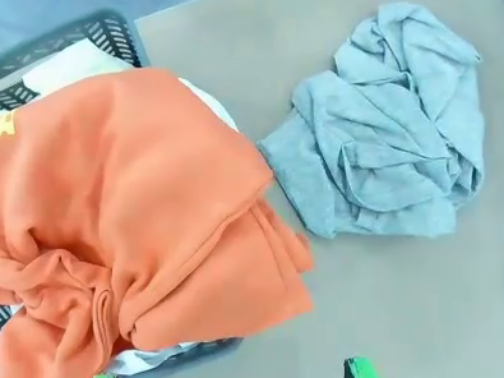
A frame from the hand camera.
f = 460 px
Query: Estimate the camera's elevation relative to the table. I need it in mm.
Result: 473
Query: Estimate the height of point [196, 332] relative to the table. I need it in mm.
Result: 153
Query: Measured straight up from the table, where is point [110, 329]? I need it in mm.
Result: 141
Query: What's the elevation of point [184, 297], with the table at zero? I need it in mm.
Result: 167
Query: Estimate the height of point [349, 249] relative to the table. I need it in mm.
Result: 0
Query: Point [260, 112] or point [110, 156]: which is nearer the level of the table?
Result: point [260, 112]
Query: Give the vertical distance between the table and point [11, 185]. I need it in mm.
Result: 170
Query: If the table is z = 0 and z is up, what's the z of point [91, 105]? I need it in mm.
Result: 189
